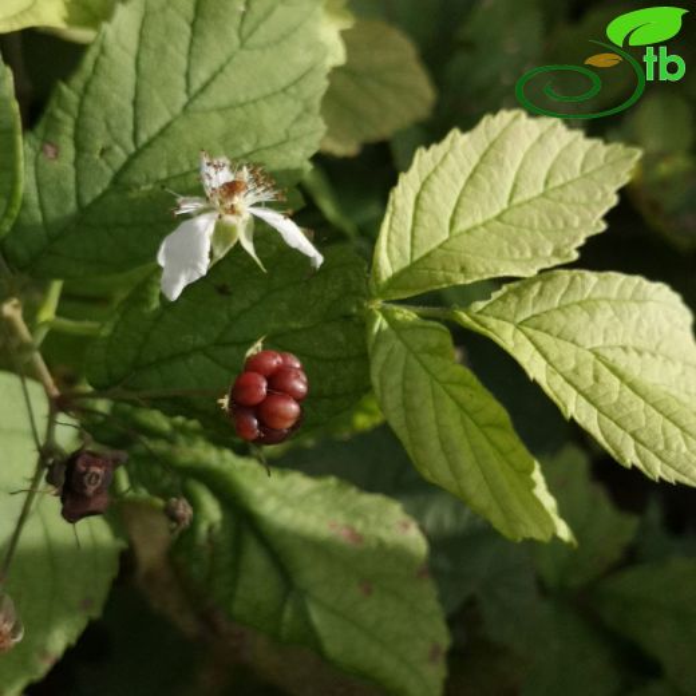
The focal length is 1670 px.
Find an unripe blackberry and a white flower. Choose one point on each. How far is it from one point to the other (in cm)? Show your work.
Unripe blackberry: pixel (268, 398), depth ≈ 22.1 cm
White flower: pixel (232, 226), depth ≈ 23.3 cm
Difference across the image ≈ 2.4 cm
Depth difference = 23.3 − 22.1 = 1.2 cm
Straight-line distance = √(difference across the image² + depth difference²) = √(2.4² + 1.2²) = 2.7 cm
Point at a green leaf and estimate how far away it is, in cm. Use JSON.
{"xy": [237, 325], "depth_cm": 23.7}
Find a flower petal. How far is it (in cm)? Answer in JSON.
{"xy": [185, 254], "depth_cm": 22.7}
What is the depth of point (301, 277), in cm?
23.5
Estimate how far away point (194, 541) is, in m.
0.248
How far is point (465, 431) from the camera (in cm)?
22.9
